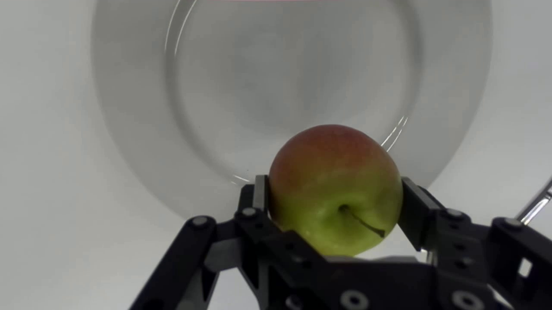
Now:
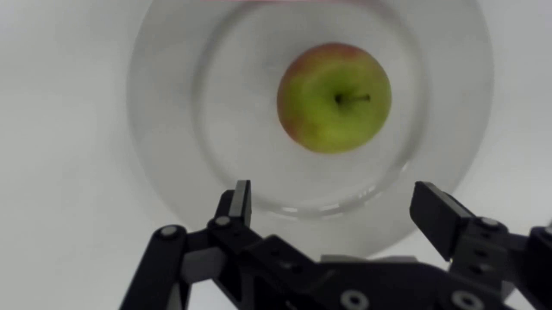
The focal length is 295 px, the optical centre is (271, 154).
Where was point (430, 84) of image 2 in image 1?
[421, 39]
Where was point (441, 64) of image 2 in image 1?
[436, 16]
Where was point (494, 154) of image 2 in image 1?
[483, 124]
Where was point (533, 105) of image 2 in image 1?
[529, 73]
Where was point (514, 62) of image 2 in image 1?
[515, 22]
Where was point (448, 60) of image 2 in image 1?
[443, 12]
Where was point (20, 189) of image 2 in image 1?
out of view
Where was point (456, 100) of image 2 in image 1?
[447, 58]
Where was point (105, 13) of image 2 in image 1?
out of view
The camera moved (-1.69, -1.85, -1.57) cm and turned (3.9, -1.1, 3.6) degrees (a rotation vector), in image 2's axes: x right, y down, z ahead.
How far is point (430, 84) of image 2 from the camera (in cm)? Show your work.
In image 1: (421, 39)
Lens distortion: small
Without the rotation = (421, 39) rotated by (-3.9, 1.1, -3.6) degrees = (418, 51)
Parallax in y = 51 - 84 = -33 px
Pixels from centre = 51 - 154 = -103 px
Depth = (focal length * move down - pixels from centre * move ahead) / parallax = (295 * (-1.85) - (-103) * (-1.57)) / (-33) = (-545.75 - 161.71) / (-33) = -707.46 / (-33) = 21.4 cm
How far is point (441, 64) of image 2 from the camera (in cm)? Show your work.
In image 1: (436, 16)
Lens distortion: small
Without the rotation = (436, 16) rotated by (-3.9, 1.1, -3.6) degrees = (430, 29)
Parallax in y = 29 - 64 = -35 px
Pixels from centre = 29 - 154 = -125 px
Depth = (focal length * move down - pixels from centre * move ahead) / parallax = (295 * (-1.85) - (-125) * (-1.57)) / (-35) = (-545.75 - 196.25) / (-35) = -742 / (-35) = 21.2 cm
